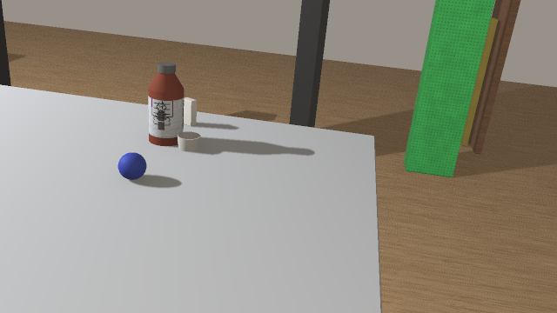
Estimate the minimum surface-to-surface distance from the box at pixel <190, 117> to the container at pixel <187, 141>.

Roughly 9.4 cm.

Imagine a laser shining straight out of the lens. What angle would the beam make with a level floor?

Roughly 22°.

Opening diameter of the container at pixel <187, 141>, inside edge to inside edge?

Roughly 3.6 cm.

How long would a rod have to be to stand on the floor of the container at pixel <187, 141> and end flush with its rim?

Roughly 1.7 cm.

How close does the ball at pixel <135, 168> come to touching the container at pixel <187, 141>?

Roughly 11.0 cm.

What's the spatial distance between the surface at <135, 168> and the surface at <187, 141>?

Roughly 14.4 cm.

